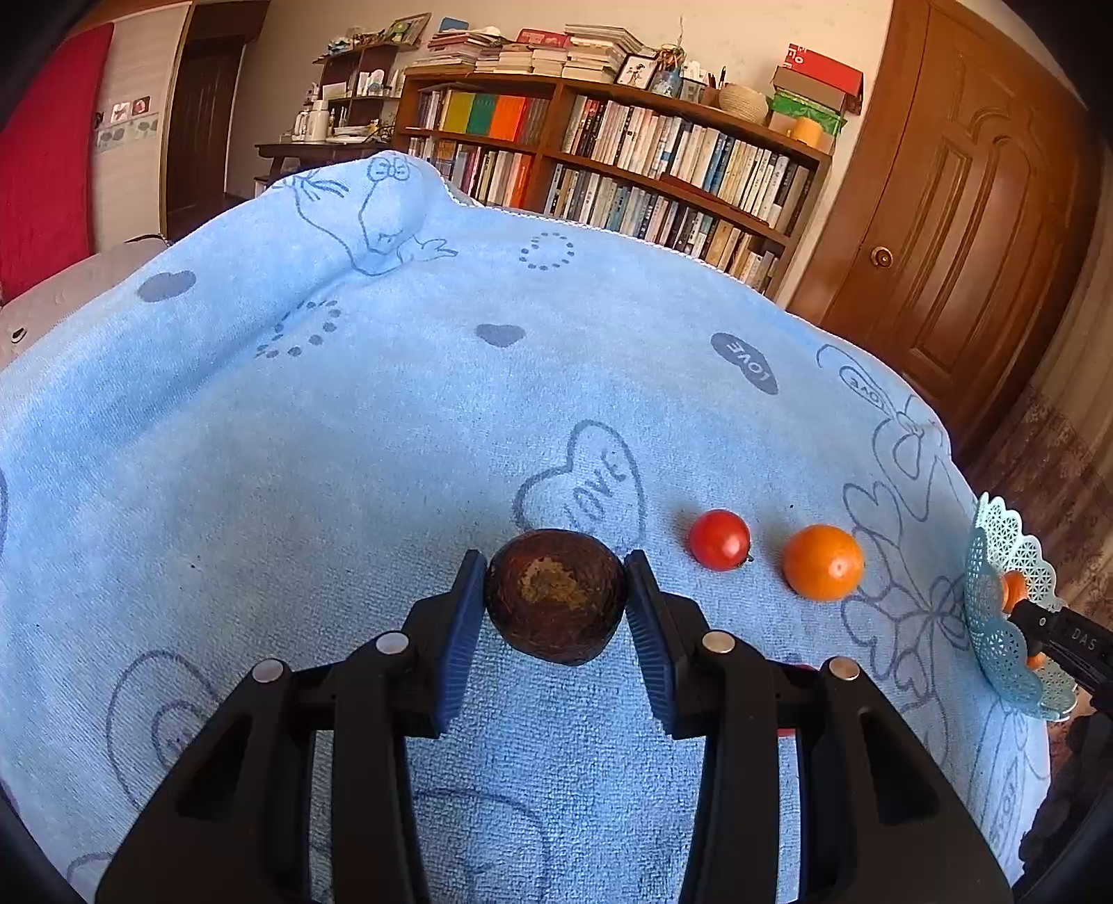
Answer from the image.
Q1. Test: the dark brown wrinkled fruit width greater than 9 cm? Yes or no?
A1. no

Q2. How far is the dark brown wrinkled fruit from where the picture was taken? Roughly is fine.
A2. around 11 cm

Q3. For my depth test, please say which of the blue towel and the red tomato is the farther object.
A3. the blue towel

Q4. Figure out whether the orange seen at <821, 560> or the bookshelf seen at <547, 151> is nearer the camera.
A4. the orange

